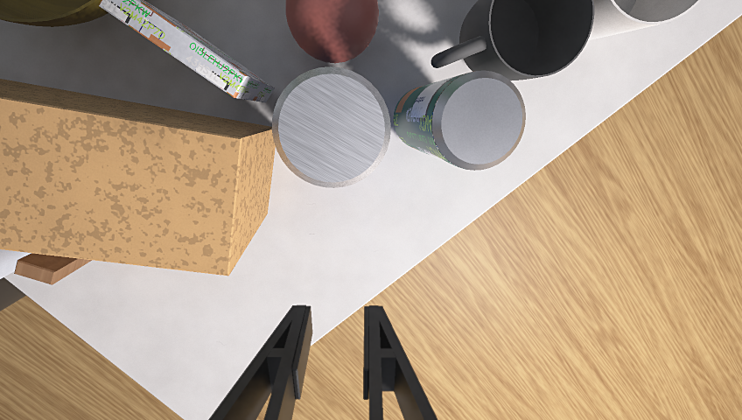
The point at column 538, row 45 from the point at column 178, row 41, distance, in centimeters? Approx. 27.5 centimetres
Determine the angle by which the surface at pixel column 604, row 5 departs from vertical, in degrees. Approx. 1°
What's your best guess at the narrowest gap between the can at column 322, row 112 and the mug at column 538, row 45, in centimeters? Approx. 5.6 centimetres
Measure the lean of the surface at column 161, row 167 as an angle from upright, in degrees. Approx. 90°
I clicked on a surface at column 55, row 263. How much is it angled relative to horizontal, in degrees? Approx. 90°
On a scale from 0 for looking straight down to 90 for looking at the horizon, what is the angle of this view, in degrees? Approx. 16°
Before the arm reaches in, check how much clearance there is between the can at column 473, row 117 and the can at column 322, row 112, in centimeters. Approx. 2.0 centimetres
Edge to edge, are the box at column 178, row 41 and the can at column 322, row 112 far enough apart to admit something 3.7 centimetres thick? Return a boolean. False
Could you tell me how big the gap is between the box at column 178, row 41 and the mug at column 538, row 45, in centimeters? Approx. 12.4 centimetres
